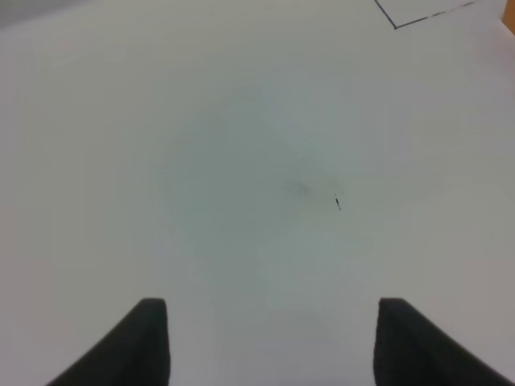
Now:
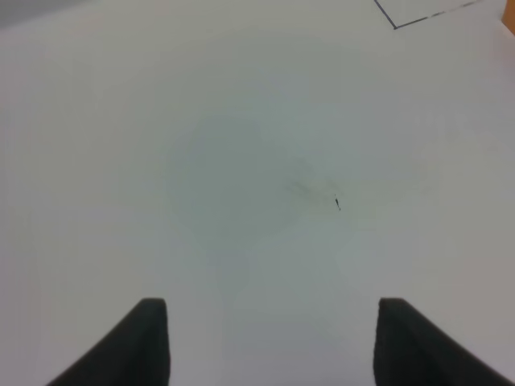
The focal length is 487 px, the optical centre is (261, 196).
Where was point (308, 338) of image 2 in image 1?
[308, 339]
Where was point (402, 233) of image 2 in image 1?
[403, 234]
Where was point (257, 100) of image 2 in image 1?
[257, 100]
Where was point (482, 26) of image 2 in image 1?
[482, 26]
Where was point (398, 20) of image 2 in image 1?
[398, 20]
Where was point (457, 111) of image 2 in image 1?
[457, 111]
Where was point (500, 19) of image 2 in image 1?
[501, 19]
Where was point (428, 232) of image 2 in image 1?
[428, 232]
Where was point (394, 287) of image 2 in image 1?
[394, 288]
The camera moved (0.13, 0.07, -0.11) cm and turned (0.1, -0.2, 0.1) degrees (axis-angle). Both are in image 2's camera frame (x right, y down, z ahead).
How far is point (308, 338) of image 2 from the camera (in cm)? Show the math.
Match in image 1: (308, 339)
Lens distortion: small
With the camera's turn undone = (308, 339) rotated by (-0.1, 0.2, -0.1) degrees = (310, 340)
Shift in x = 310 − 308 = 2 px, too small to triangulate
Depth ≈ 34.3 cm
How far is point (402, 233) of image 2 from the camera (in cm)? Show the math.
Match in image 1: (403, 234)
Lens distortion: small
With the camera's turn undone = (403, 234) rotated by (-0.1, 0.2, -0.1) degrees = (405, 235)
Shift in x = 405 − 402 = 3 px, too small to triangulate
Depth ≈ 37.5 cm
